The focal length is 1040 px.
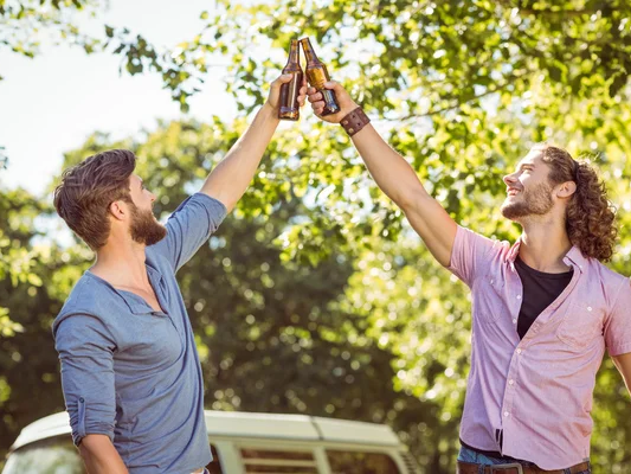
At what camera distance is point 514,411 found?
3.88 meters

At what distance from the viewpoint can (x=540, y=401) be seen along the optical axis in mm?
3897

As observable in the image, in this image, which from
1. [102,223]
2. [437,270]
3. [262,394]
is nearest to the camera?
[102,223]

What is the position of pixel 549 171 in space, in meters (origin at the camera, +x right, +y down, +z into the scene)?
(0.97, -0.27, 4.29)

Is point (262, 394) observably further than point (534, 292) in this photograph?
Yes

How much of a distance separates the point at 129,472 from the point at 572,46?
632cm

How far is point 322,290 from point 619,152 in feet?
51.4

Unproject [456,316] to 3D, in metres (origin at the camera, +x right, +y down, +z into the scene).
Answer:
(2.70, 1.53, 19.82)

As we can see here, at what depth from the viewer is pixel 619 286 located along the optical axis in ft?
13.3

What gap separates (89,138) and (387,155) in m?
26.5

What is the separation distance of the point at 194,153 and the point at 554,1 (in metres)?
21.0

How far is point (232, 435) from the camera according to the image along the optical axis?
10.4 m

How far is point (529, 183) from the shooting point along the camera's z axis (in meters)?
4.26

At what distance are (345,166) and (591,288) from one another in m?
4.98

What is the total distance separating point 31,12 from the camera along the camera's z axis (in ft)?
31.7

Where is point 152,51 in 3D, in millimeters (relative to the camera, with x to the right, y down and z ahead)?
(-1312, -1489, 8335)

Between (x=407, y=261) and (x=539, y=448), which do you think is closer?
(x=539, y=448)

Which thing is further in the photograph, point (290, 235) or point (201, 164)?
point (201, 164)

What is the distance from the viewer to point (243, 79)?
336 inches

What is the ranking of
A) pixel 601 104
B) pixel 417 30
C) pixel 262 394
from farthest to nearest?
pixel 262 394 → pixel 601 104 → pixel 417 30

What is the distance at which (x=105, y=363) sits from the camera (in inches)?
130

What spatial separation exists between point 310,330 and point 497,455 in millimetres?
24171

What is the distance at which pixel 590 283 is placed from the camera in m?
4.02
